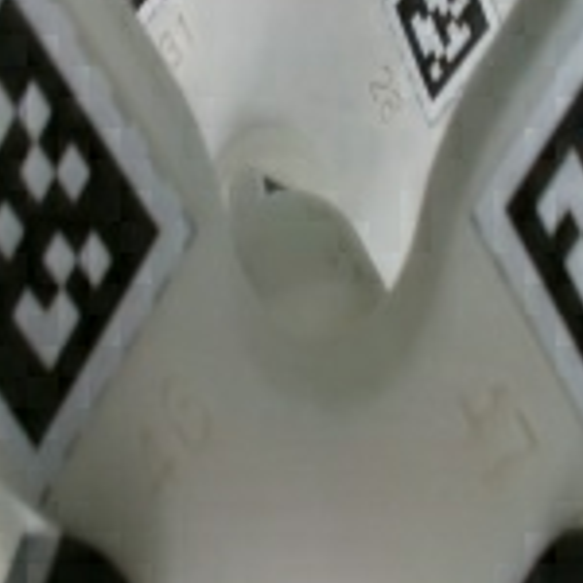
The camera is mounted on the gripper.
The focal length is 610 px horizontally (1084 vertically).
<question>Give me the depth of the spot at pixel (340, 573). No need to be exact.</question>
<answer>8 cm</answer>
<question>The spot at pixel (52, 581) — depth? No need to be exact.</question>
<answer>7 cm</answer>
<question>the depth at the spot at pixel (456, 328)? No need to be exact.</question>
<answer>7 cm</answer>
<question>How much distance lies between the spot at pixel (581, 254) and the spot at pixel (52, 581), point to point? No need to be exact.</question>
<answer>6 cm</answer>
